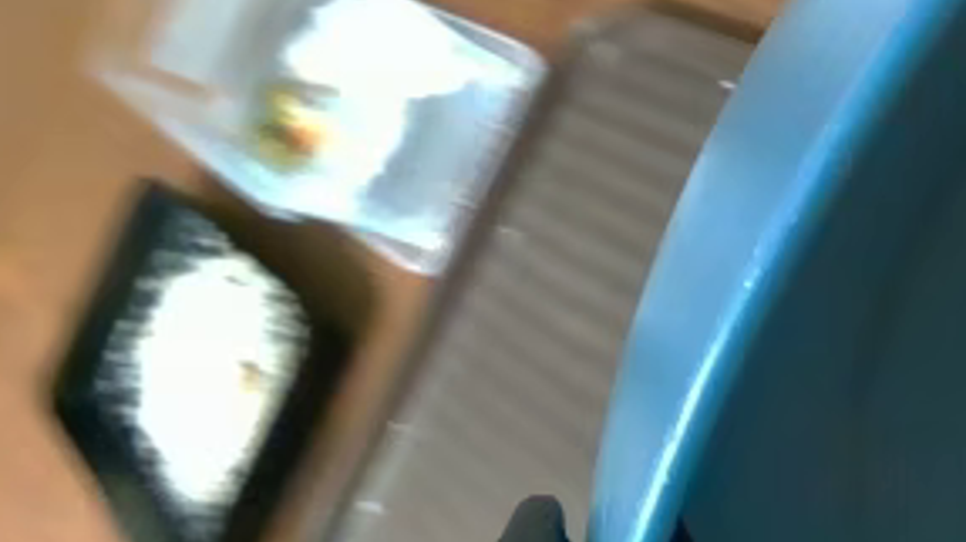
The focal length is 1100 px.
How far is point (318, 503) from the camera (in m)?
0.61
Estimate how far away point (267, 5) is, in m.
0.80
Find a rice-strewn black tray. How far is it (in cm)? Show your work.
Position in the image: (196, 533)
Opposite edges: (119, 526), (252, 254)
Apparent span = √((252 − 119)² + (526 − 254)²) = 303 px
Actual span ≈ 19.7 cm
Distance = focal length × actual span / apparent span = 1100 × 19.7 / 303 = 71.5 cm
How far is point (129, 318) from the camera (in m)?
0.82
